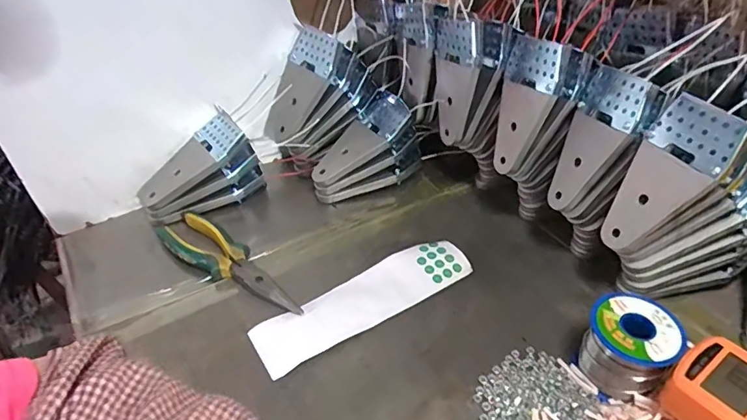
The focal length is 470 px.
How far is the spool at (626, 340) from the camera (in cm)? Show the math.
Edge pixels: (665, 307), (601, 392)
True span ~ 8.6 cm
Span in pixels = sqrt((665 - 601)**2 + (392 - 307)**2) = 106 px
Distance = focal length * true span / span in pixels = 470 * 8.6 / 106 = 38.1 cm
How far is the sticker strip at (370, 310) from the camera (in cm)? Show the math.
Edge pixels: (259, 357), (459, 248)
True span ~ 22.0 cm
Span in pixels = sqrt((459 - 259)**2 + (357 - 248)**2) = 228 px
Distance = focal length * true span / span in pixels = 470 * 22.0 / 228 = 45.4 cm
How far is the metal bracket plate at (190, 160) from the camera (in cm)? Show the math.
Edge pixels: (235, 123), (148, 210)
True span ~ 14.2 cm
Span in pixels = sqrt((235 - 148)**2 + (210 - 123)**2) = 123 px
Distance = focal length * true span / span in pixels = 470 * 14.2 / 123 = 54.3 cm
